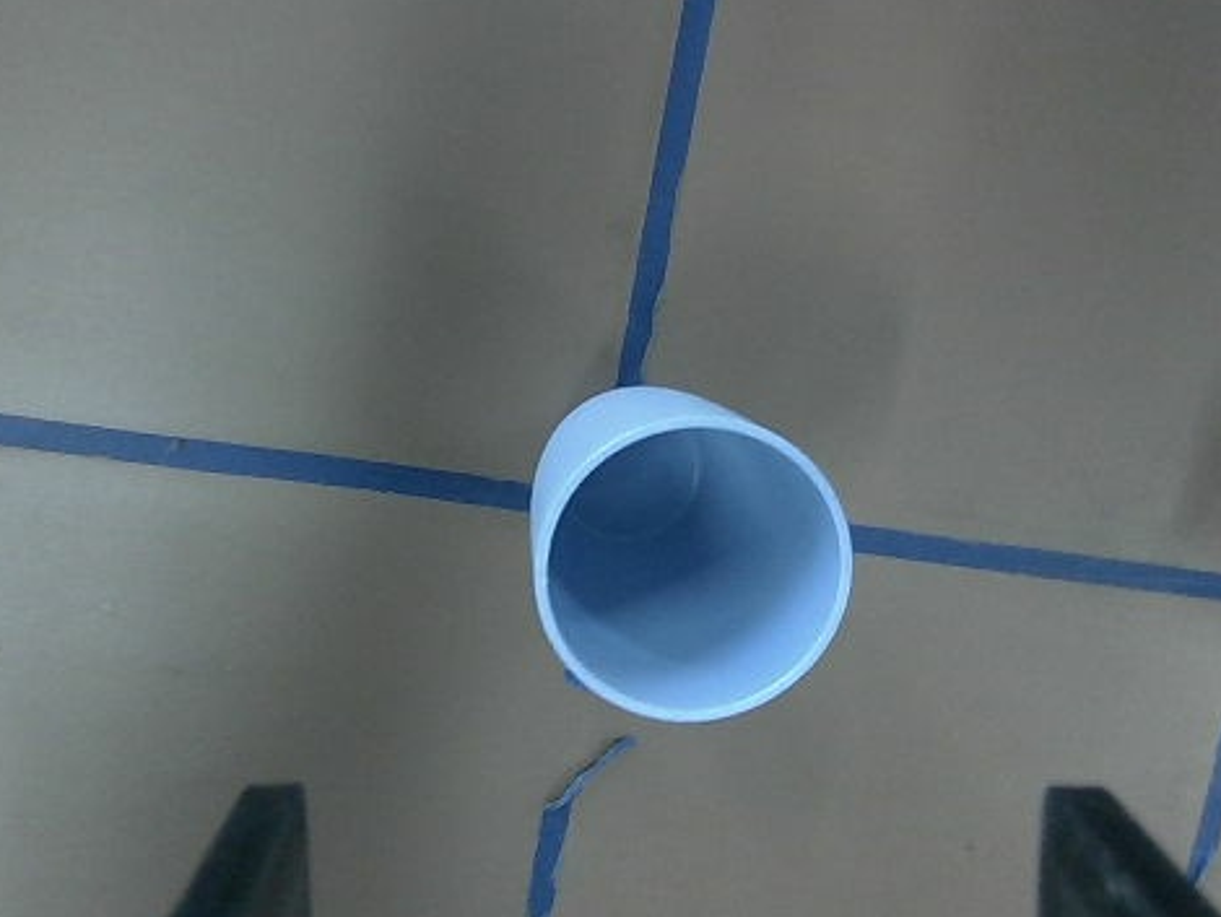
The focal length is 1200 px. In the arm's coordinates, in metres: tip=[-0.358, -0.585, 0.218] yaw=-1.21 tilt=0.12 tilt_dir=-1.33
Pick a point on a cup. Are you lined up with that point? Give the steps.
Cup: at (687, 533)
Where the gripper would land: (527, 469)
Offset right in the picture: about 0.051 m
Offset up in the picture: about -0.021 m
Picture right, in the arm's axes = (cos(yaw), sin(yaw)) = (cos(-1.21), sin(-1.21)) = (0.353, -0.936)
Picture up, in the arm's axes = (-sin(yaw), cos(yaw)) = (0.936, 0.353)
Move = offset right * picture right + offset up * picture up = 0.051 * (0.353, -0.936) + (-0.021) * (0.936, 0.353) = (-0.002, -0.055) m
New position = tip + move = (-0.358, -0.585) + (-0.002, -0.055) = (-0.360, -0.640) m
Length of the move = sqrt((-0.002)^2 + (-0.055)^2) = 0.055 m
Lined up (within 0.02 m)? 0.055 >= 0.02, so no
